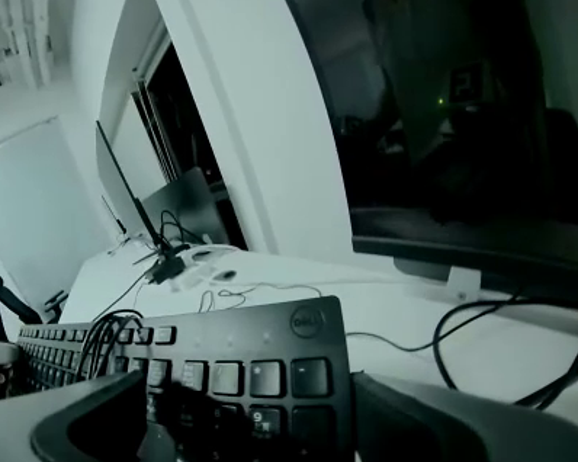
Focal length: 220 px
The surface at 246,218 appears at a camera distance of 626 mm.
The surface at 267,138 appears at a camera distance of 502 mm.
The surface at 211,202 appears at a camera distance of 564 mm.
The surface at 241,286 appears at a camera distance of 416 mm.
